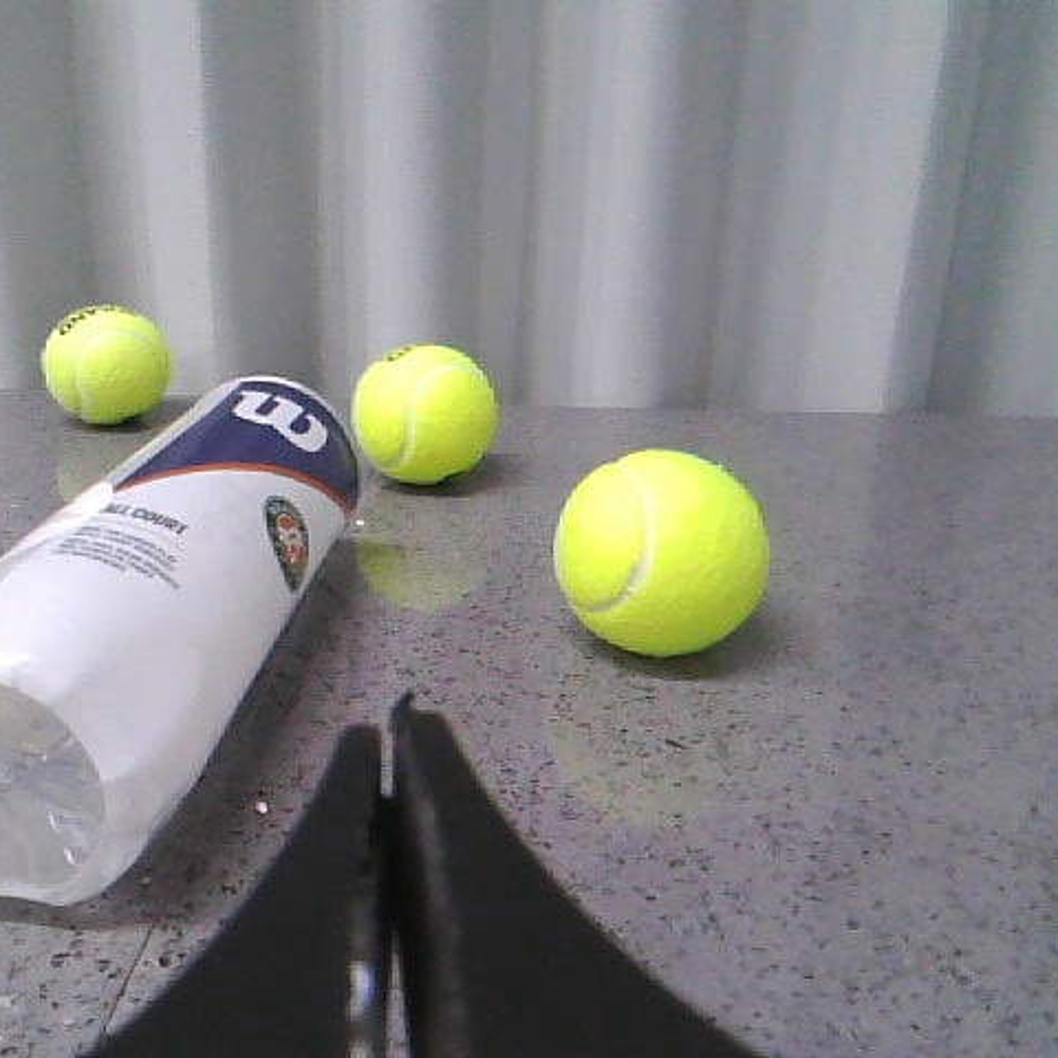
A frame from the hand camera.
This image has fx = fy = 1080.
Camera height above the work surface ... 7 inches
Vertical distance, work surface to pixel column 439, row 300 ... 2 inches
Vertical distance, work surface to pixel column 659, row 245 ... 4 inches
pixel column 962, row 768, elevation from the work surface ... 0 inches
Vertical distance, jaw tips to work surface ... 4 inches
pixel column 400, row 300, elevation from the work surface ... 2 inches
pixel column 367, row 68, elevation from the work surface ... 7 inches
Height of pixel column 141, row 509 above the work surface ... 3 inches
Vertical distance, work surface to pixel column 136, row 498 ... 3 inches
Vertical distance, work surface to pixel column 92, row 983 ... 0 inches
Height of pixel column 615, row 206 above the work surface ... 4 inches
